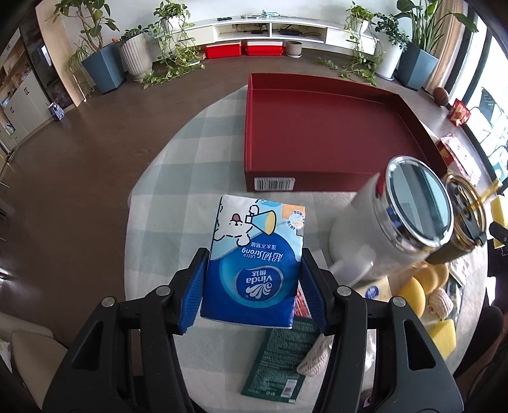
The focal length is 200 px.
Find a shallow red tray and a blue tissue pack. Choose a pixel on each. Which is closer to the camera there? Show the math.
Shallow red tray: at (327, 134), depth ≈ 28.9 cm
Blue tissue pack: at (251, 281), depth ≈ 9.6 cm
Comparison: 9.6 < 28.9
Answer: blue tissue pack
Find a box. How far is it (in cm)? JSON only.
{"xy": [223, 49], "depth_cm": 140.2}
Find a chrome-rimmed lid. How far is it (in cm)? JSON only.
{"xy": [413, 211], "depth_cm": 9.6}
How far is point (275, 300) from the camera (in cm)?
9.4
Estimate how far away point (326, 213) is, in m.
0.23
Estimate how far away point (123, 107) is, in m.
1.22
